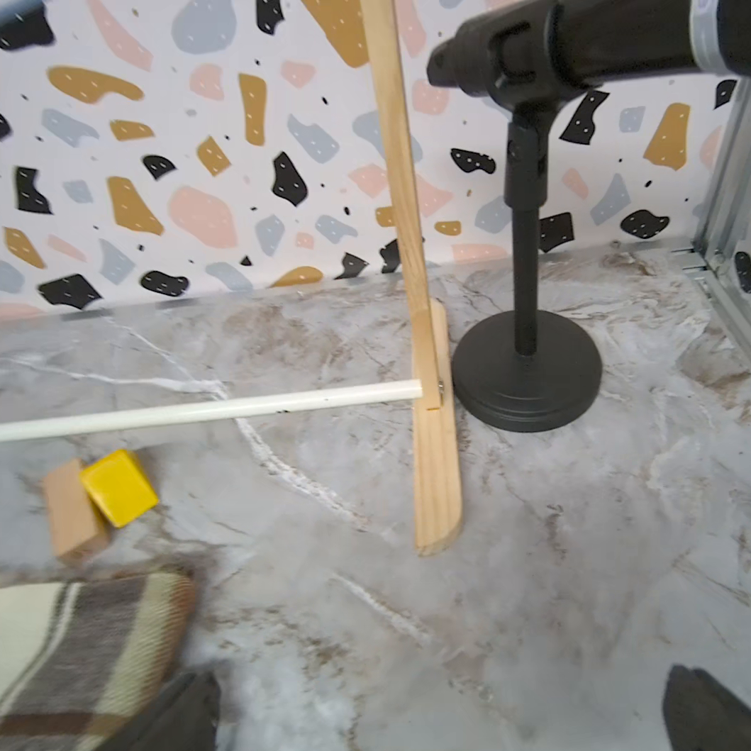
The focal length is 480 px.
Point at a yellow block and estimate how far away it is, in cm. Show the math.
Pixel: (118, 486)
Endpoints: (102, 459), (135, 517)
Size in the image = sqrt((135 - 102)^2 + (517 - 459)^2) = 67 px
True size ≈ 4.1 cm
Distance = focal length * true size / size in the image = 480 * 4.1 / 67 = 29.4 cm
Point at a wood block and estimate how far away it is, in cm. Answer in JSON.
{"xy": [80, 536], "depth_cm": 29.1}
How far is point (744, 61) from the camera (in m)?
0.141
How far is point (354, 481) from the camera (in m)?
0.315
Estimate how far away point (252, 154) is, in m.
0.414
